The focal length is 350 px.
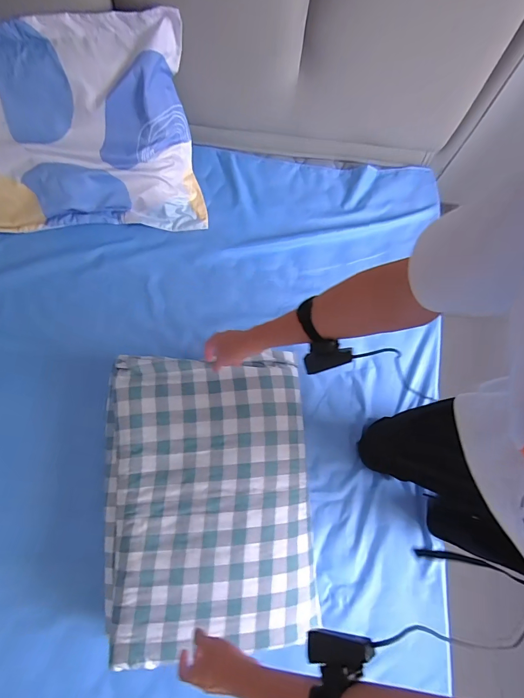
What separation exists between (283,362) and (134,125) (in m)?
0.66

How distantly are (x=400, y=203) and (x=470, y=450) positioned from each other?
73.9cm

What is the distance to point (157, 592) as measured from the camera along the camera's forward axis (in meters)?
0.59

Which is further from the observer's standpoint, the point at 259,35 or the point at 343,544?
the point at 259,35

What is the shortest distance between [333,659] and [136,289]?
85.3 centimetres

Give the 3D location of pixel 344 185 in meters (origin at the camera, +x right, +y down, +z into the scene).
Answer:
(0.227, -0.446, 1.045)

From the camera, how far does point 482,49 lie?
129.0 cm

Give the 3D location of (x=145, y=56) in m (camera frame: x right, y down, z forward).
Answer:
(-0.248, -0.606, 0.800)

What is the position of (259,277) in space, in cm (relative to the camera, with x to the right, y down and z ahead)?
(-1.0, -18.1, 96.1)

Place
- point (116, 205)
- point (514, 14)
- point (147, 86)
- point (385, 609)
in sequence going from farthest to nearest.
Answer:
point (514, 14)
point (116, 205)
point (147, 86)
point (385, 609)

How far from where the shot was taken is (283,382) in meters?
0.77

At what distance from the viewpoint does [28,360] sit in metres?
0.88

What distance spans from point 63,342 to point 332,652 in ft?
2.83

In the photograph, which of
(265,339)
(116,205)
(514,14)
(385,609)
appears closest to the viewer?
(265,339)

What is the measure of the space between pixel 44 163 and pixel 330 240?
744mm

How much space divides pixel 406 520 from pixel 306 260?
70.8 cm

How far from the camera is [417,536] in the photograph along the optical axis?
0.80 metres

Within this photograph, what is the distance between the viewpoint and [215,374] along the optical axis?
753 mm

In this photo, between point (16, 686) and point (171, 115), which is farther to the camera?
point (171, 115)

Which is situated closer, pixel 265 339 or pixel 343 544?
pixel 265 339

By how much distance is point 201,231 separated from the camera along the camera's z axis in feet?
3.24

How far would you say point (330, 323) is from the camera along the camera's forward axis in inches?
19.17

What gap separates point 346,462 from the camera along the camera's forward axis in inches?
34.06
